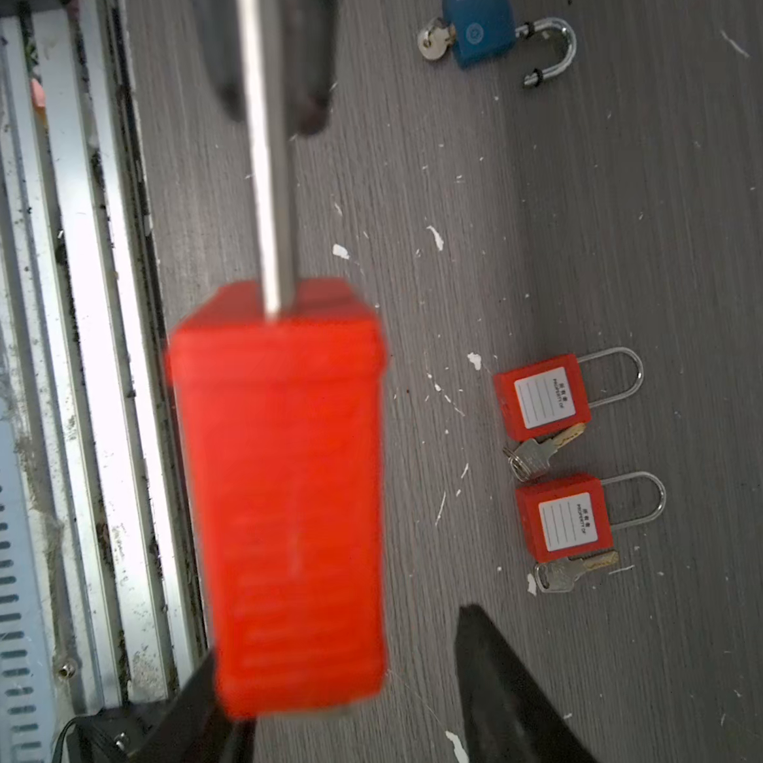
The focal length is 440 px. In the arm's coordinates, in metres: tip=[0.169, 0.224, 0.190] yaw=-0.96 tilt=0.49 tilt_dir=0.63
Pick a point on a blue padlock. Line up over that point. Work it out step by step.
Blue padlock: pixel (480, 23)
Where the gripper would land: (365, 467)
Error right in the image ≈ 0.071 m
Error up in the image ≈ 0.247 m
Image right, in the arm's axes = (cos(yaw), sin(yaw)) = (cos(-0.96), sin(-0.96)) = (0.574, -0.819)
Image up, in the arm's axes = (-sin(yaw), cos(yaw)) = (0.819, 0.574)
Move = error right × image right + error up × image up = 0.071 × (0.574, -0.819) + 0.247 × (0.819, 0.574) = (0.243, 0.084) m
Goal = tip + move = (0.169, 0.224) + (0.243, 0.084) = (0.412, 0.308) m
Length of the move = √(0.243² + 0.084²) = 0.257 m
Already lined up (within 0.02 m)? 0.257 ≥ 0.02, so no
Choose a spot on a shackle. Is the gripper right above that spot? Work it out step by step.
Shackle: pixel (269, 182)
Where the gripper would land: (365, 467)
Error right in the image ≈ -0.008 m
Error up in the image ≈ 0.068 m
Image right, in the arm's axes = (cos(yaw), sin(yaw)) = (cos(-0.96), sin(-0.96)) = (0.574, -0.819)
Image up, in the arm's axes = (-sin(yaw), cos(yaw)) = (0.819, 0.574)
Move = error right × image right + error up × image up = -0.008 × (0.574, -0.819) + 0.068 × (0.819, 0.574) = (0.051, 0.046) m
Goal = tip + move = (0.169, 0.224) + (0.051, 0.046) = (0.220, 0.270) m
Length of the move = √(0.051² + 0.046²) = 0.069 m
Lined up (within 0.02 m)? 0.069 ≥ 0.02, so no
